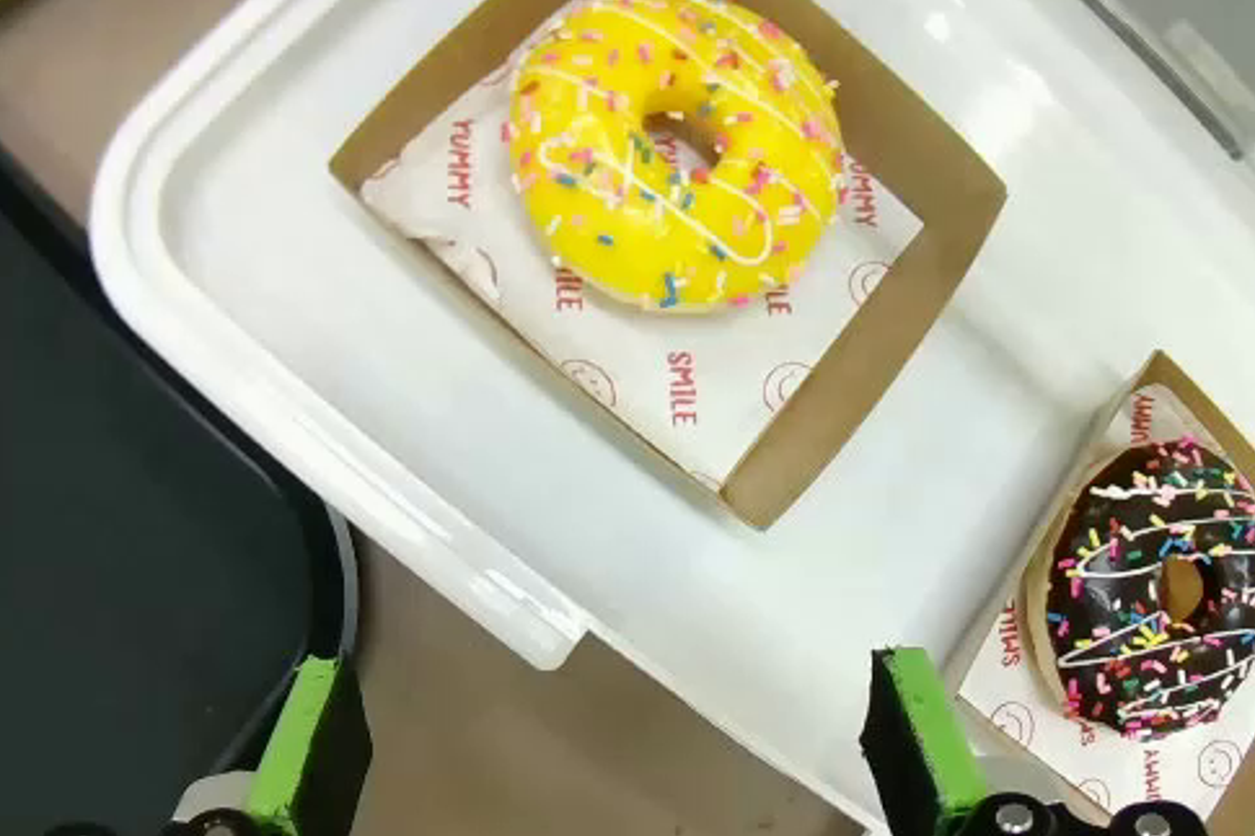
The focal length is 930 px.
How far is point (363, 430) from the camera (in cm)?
23.3
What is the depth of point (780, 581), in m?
0.257
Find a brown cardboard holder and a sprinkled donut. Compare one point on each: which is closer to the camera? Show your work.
Brown cardboard holder: pixel (919, 159), depth ≈ 27.0 cm
Sprinkled donut: pixel (666, 236), depth ≈ 22.8 cm
Comparison: 22.8 < 27.0
Closer to the camera: sprinkled donut
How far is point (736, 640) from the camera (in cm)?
24.9
